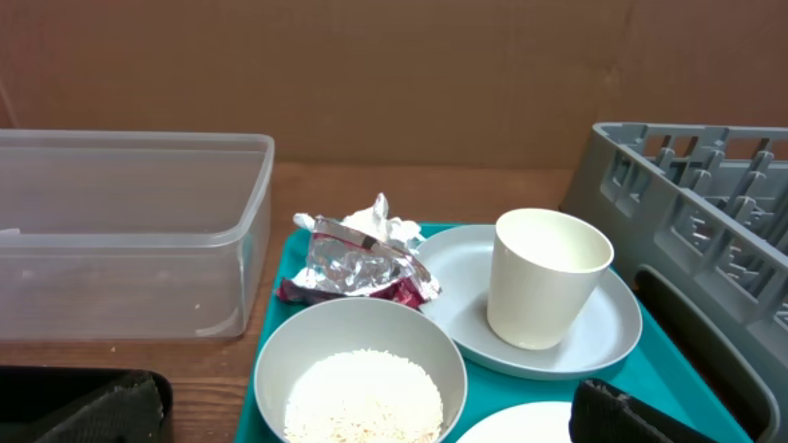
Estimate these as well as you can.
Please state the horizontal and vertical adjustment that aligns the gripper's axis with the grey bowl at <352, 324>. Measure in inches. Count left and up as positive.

0.4, -4.5

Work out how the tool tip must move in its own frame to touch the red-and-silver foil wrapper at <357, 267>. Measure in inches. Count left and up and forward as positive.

0.3, -3.8, 9.0

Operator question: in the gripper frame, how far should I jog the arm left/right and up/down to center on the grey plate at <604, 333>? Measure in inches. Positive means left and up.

-7.4, -5.6

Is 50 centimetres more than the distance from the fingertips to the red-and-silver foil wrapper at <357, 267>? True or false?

True.

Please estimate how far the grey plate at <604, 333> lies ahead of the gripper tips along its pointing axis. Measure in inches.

8.0

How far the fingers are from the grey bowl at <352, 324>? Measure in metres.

0.210

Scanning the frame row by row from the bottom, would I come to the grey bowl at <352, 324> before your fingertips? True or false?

False.

